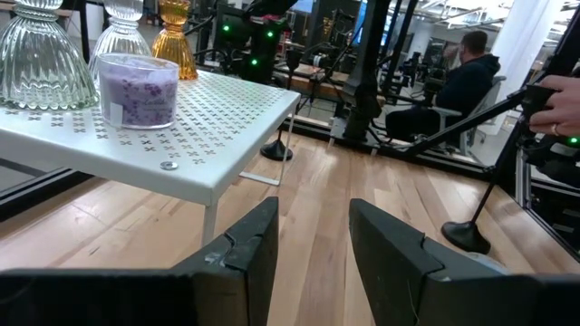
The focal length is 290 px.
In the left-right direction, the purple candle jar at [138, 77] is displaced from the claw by 119 millimetres left.
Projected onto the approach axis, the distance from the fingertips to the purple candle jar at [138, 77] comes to 116 millimetres.
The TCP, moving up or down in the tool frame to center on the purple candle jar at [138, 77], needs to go 43 millimetres up.
